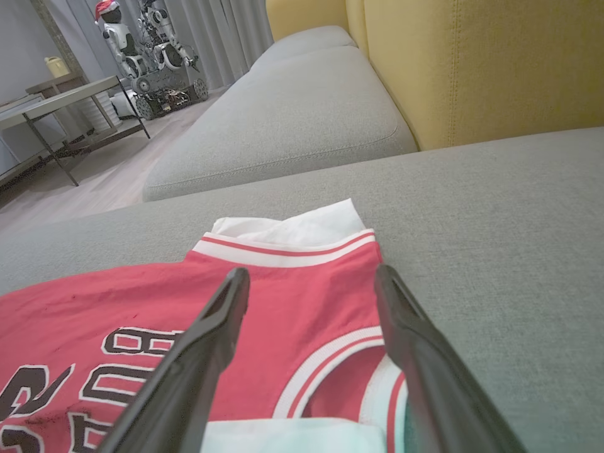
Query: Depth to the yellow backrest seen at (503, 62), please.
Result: It's roughly 40.6cm from the lens.
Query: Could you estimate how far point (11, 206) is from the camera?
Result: Point (11, 206) sits about 198.0cm away.
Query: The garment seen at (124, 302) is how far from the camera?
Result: Maybe 25.0cm.
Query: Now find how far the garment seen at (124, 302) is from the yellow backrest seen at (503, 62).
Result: About 51.5cm, straight-line.
